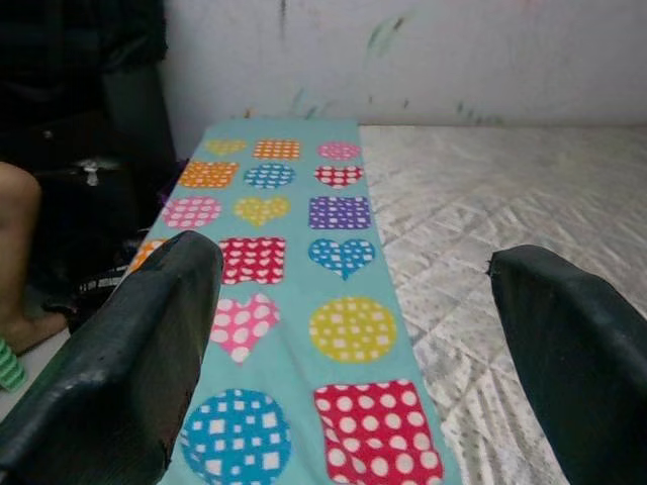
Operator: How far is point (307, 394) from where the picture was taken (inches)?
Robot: 20.3 inches
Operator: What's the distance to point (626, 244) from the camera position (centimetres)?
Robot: 80.3 centimetres
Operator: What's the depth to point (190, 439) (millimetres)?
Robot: 466 millimetres
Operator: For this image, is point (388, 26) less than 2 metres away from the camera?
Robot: yes
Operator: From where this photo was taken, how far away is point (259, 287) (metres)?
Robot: 0.685 metres
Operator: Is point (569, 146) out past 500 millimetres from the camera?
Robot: yes
